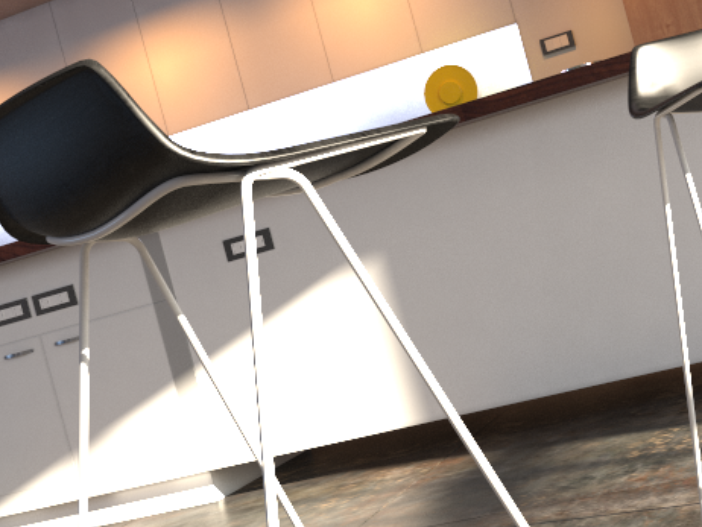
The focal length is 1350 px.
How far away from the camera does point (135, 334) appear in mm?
4252

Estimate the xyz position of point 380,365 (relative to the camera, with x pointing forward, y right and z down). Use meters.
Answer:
(3.98, 0.09, 0.30)

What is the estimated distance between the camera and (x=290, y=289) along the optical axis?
4057 mm

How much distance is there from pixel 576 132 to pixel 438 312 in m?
0.65

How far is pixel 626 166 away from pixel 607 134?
10cm

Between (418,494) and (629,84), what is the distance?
5.14 feet

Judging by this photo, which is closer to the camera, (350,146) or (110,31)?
(350,146)

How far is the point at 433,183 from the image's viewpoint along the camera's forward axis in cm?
387

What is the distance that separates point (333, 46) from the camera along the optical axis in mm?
6760

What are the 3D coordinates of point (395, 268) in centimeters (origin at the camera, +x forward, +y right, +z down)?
(394, 13, 1)

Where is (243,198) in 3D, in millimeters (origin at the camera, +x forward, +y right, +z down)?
(1177, -94, -57)

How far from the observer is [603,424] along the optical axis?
3.73m

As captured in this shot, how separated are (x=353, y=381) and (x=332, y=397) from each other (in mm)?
84

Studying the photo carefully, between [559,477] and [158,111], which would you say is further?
[158,111]

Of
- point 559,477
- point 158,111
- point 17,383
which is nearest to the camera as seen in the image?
point 559,477

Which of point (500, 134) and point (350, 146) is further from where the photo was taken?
point (500, 134)

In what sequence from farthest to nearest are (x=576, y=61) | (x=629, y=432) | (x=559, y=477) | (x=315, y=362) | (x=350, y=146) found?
(x=576, y=61)
(x=315, y=362)
(x=629, y=432)
(x=559, y=477)
(x=350, y=146)

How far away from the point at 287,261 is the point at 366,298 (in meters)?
0.27

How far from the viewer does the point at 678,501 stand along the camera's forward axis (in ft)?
8.49

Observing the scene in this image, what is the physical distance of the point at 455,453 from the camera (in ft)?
12.9

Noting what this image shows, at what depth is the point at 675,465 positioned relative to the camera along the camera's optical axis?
2.93m

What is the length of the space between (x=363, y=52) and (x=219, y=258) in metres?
2.81

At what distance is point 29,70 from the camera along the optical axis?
738 centimetres
